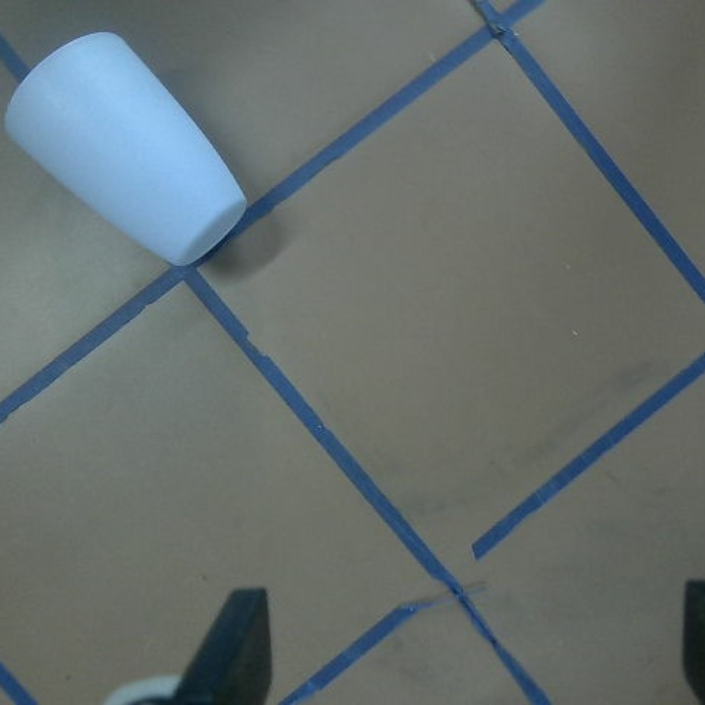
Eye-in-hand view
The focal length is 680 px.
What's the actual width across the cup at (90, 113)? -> 6.9 cm.
